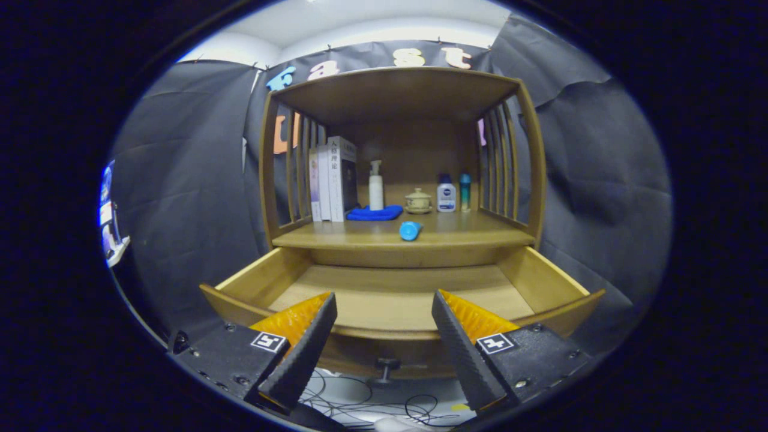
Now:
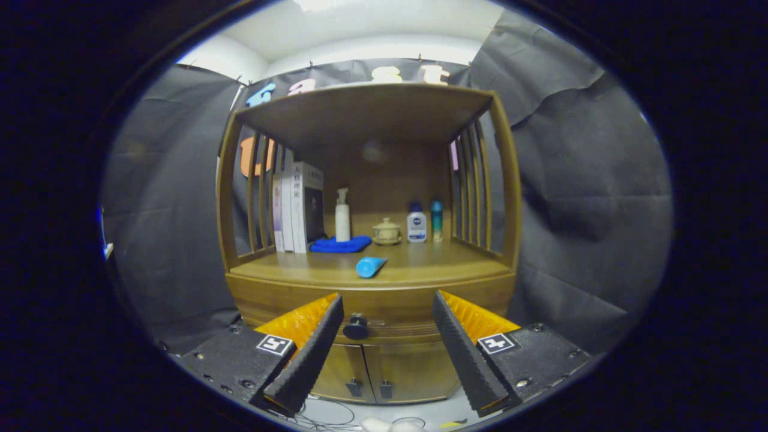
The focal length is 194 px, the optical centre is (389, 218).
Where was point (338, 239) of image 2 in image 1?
[372, 208]
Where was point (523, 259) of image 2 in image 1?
[545, 237]
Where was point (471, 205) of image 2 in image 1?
[498, 179]
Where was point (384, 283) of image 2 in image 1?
[422, 245]
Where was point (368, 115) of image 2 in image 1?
[401, 94]
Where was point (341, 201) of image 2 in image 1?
[374, 173]
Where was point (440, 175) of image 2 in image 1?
[468, 150]
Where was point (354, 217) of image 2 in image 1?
[387, 187]
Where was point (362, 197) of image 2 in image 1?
[394, 169]
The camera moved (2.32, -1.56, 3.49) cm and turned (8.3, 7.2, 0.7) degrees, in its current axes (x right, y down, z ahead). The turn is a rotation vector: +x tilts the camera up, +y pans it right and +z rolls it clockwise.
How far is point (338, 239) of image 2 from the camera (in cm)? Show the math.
Same point in image 1: (372, 208)
Lens distortion: small
Corrected for the turn = (372, 208) rotated by (-8.3, -7.2, -0.7) degrees = (347, 237)
Disparity in x = 347 - 338 = 9 px, too small to triangulate
Estimated depth ~ 57.0 cm
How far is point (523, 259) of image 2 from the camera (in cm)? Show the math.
Same point in image 1: (545, 237)
Lens distortion: too large to triangulate
Estimated depth ~ 67.7 cm
